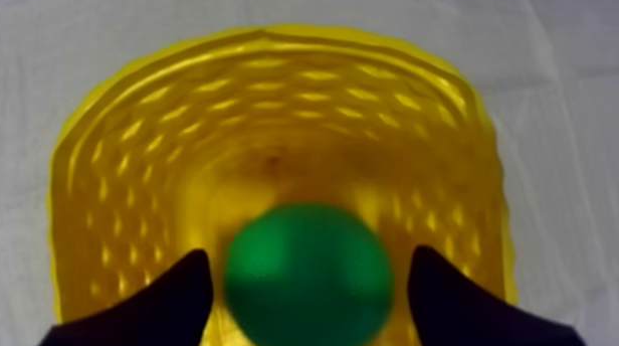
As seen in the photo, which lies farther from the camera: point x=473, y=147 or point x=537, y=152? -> point x=537, y=152
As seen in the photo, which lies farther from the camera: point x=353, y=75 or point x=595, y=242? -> point x=595, y=242
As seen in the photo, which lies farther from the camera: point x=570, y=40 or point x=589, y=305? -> point x=570, y=40
